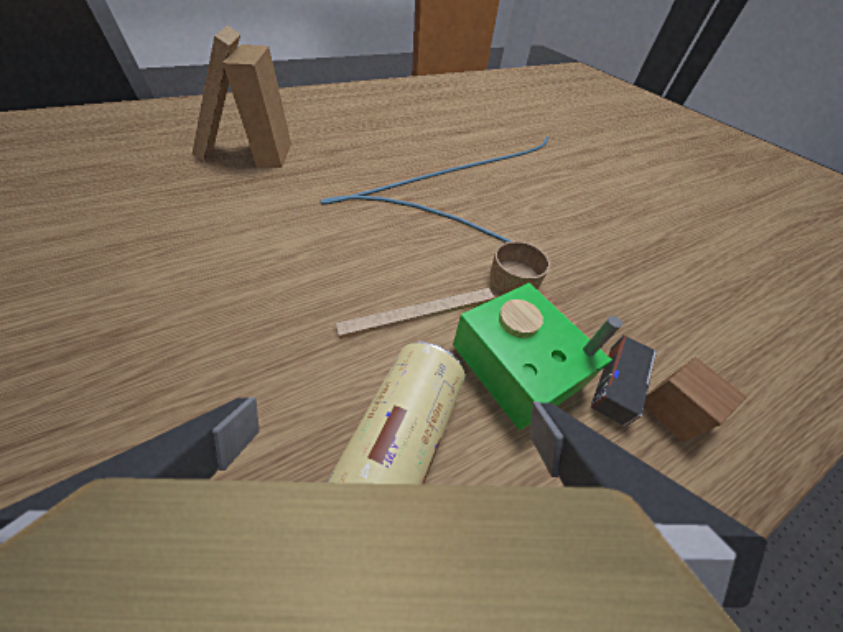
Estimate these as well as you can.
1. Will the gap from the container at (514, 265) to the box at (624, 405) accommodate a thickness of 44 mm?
yes
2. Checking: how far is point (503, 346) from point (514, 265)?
about 149 mm
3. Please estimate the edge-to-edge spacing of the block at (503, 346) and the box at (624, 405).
about 9 mm
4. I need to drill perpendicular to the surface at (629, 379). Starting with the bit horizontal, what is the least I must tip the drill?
about 90°
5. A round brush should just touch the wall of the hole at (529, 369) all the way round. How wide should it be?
about 11 mm
